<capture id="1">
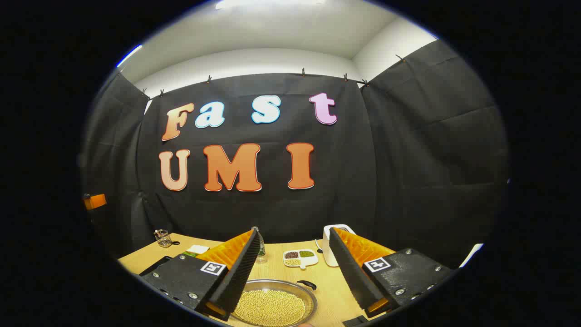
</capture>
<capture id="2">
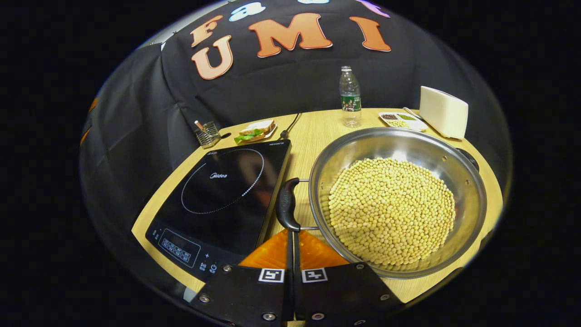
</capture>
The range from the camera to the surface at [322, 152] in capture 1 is 89 centimetres.
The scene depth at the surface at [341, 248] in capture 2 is 11 centimetres.
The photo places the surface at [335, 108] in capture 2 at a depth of 66 centimetres.
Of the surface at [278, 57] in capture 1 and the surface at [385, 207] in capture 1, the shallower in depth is the surface at [385, 207] in capture 1.
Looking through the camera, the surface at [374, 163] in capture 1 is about 86 centimetres away.
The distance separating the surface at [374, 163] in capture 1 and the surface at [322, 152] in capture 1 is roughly 37 centimetres.
